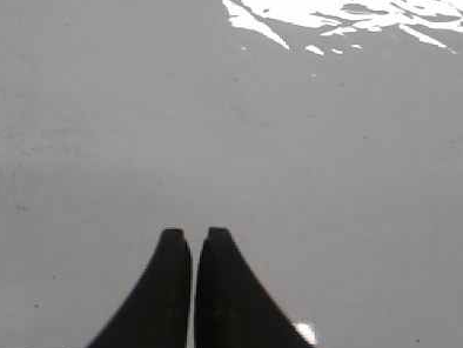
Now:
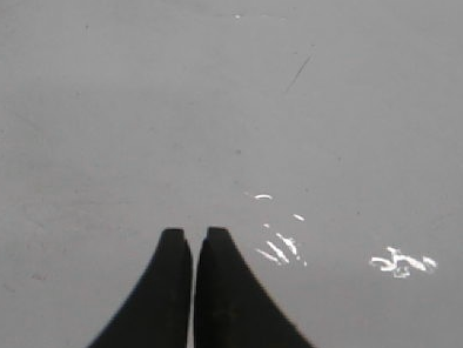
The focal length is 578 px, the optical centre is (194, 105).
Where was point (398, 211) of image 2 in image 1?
[404, 135]
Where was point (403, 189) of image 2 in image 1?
[408, 114]
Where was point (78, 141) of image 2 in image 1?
[69, 69]
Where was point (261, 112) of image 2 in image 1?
[259, 39]
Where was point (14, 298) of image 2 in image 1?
out of view
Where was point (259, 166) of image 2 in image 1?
[257, 92]
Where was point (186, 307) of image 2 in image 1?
on the gripper
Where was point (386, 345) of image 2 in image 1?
[396, 274]
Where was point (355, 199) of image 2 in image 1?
[358, 124]
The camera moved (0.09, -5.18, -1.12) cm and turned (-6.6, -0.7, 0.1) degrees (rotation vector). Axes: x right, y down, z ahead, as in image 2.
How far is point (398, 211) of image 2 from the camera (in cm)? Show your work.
Match in image 1: (404, 135)
Lens distortion: small
With the camera's turn undone = (404, 135) rotated by (6.6, 0.7, -0.1) degrees = (412, 68)
Shift in y = 68 - 211 = -143 px
Pixels from centre = 68 - 105 = -37 px
Depth = (focal length * move down - pixels from centre * move ahead) / shift = (578 * (-5.18) - (-37) * (-1.12)) / (-143) = (-2994.04 - 41.44) / (-143) = -3035.48 / (-143) = 21.2 cm
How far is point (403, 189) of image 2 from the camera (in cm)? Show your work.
Match in image 1: (408, 114)
Lens distortion: small
With the camera's turn undone = (408, 114) rotated by (6.6, 0.7, -0.1) degrees = (417, 47)
Shift in y = 47 - 189 = -142 px
Pixels from centre = 47 - 105 = -58 px
Depth = (focal length * move down - pixels from centre * move ahead) / shift = (578 * (-5.18) - (-58) * (-1.12)) / (-142) = (-2994.04 - 64.96) / (-142) = -3059 / (-142) = 21.5 cm
